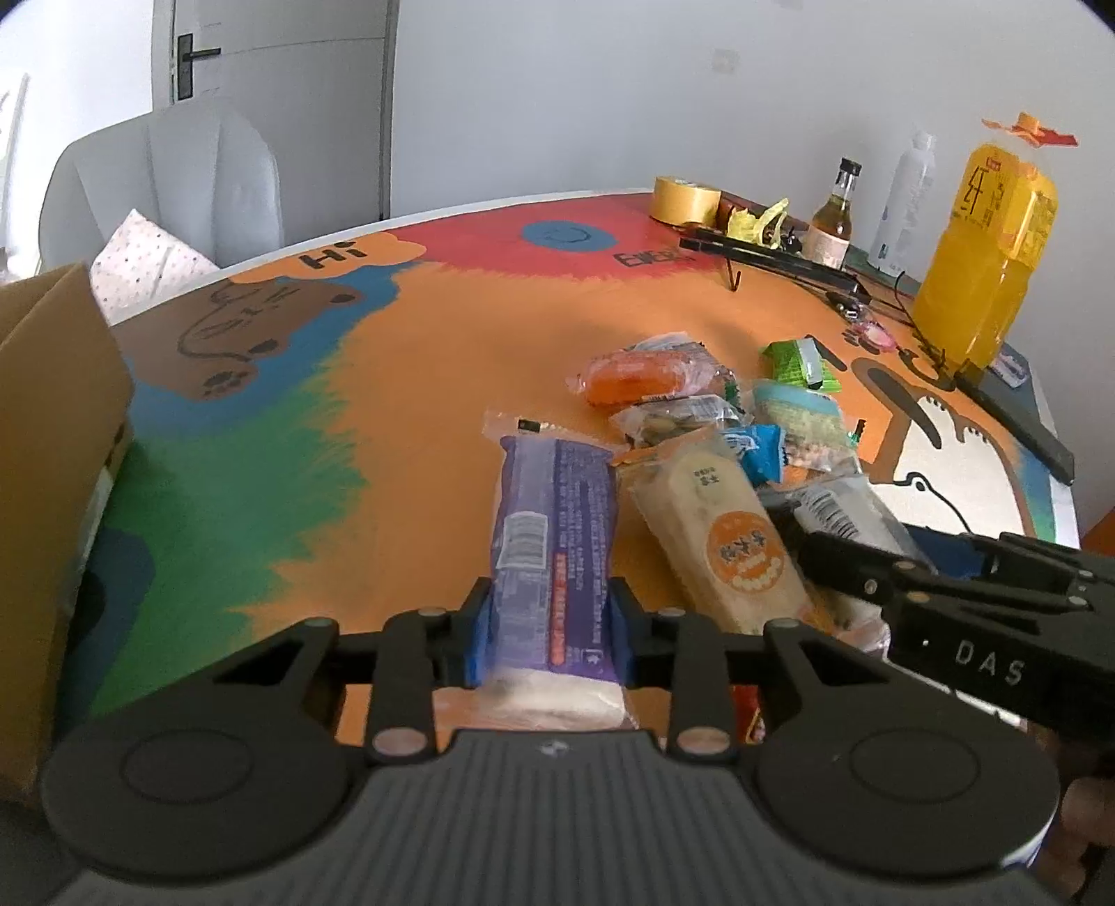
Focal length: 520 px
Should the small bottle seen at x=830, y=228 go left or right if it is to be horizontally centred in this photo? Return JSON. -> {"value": "left"}
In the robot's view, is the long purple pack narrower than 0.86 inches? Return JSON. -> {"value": false}
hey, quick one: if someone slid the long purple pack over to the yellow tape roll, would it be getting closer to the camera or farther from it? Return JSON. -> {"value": "farther"}
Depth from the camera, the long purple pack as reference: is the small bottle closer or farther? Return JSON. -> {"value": "farther"}
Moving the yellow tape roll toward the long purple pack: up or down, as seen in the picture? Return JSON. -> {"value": "down"}
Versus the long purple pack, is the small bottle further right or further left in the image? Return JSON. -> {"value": "right"}
